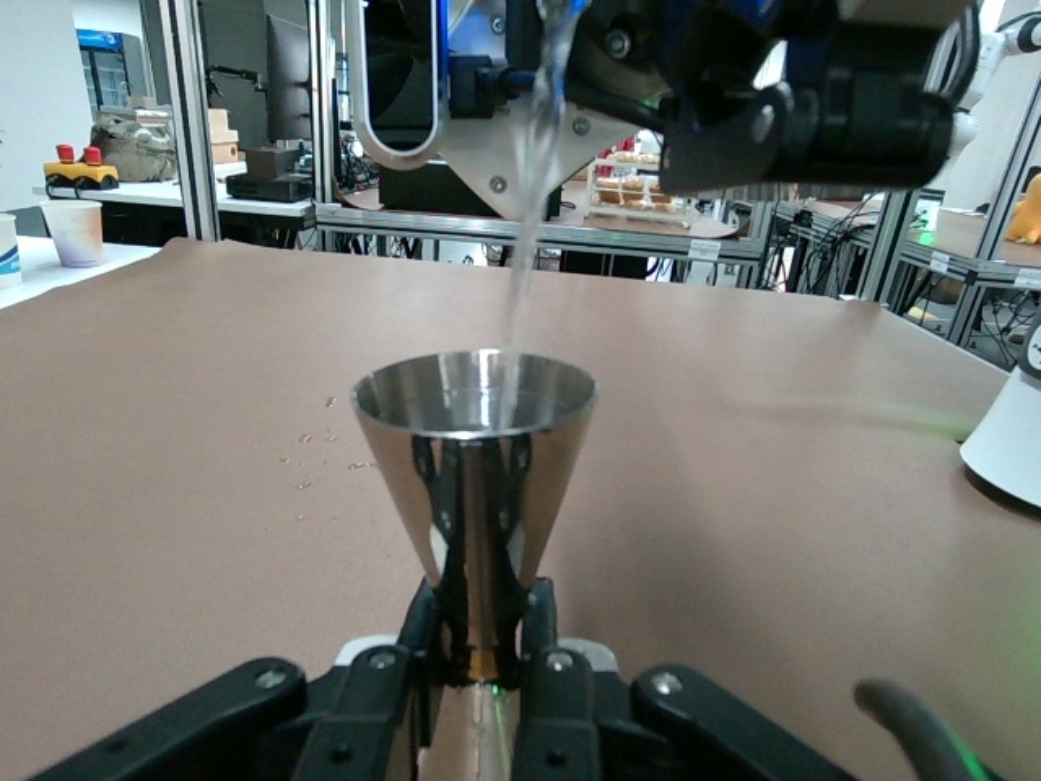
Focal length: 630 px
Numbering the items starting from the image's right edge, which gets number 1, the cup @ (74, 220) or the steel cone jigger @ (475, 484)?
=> the steel cone jigger
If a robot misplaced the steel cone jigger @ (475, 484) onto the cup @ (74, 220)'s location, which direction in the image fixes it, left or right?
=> right
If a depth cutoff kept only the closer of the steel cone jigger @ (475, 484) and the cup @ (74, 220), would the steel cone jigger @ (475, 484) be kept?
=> yes
